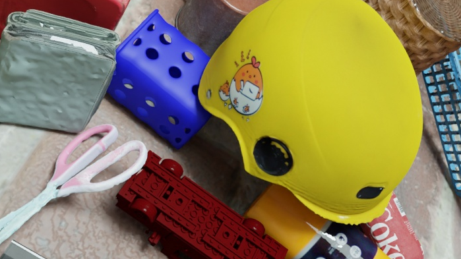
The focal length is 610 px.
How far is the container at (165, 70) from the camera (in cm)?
64.1
